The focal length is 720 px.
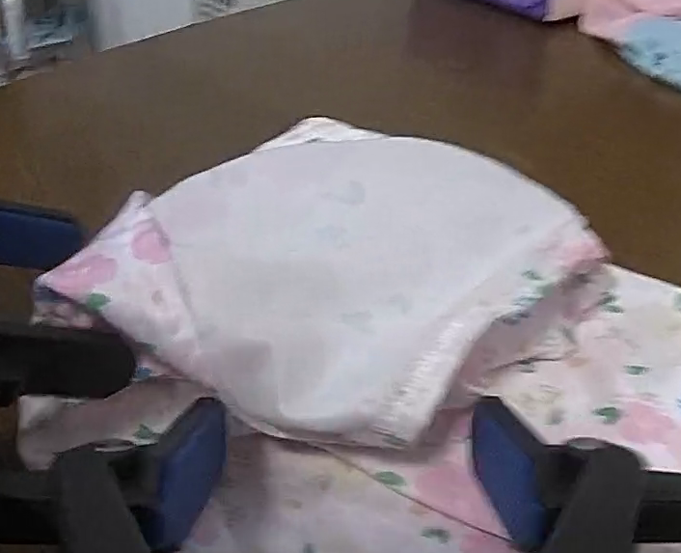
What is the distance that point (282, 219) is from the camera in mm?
185

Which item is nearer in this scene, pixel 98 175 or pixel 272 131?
pixel 98 175

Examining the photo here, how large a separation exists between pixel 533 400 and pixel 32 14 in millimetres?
1766

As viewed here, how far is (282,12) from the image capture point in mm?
476

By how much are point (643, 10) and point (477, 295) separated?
36.5 cm

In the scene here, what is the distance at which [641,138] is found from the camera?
328 mm

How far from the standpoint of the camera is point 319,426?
15.3 cm

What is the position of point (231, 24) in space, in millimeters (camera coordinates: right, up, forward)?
(-73, 167, 457)

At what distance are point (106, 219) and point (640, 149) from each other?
24.2cm

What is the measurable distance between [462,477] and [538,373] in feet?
0.136

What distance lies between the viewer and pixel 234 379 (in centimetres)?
15.7

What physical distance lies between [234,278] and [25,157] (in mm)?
200

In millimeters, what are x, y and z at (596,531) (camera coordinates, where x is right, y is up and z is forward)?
(29, -29, 76)

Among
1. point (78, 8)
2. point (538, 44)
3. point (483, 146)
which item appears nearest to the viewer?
point (483, 146)

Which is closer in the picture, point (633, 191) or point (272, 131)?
point (633, 191)

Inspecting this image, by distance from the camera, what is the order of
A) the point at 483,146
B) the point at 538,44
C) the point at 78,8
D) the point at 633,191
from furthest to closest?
the point at 78,8, the point at 538,44, the point at 483,146, the point at 633,191

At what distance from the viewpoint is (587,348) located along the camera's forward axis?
19.7 centimetres

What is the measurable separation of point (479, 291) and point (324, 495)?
0.199ft

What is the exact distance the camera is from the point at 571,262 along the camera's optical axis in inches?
7.01

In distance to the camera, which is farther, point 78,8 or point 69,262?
point 78,8

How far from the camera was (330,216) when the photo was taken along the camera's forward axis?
187 mm

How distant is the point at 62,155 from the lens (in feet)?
1.041

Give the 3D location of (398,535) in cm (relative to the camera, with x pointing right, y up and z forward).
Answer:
(1.3, -5.9, 15.7)
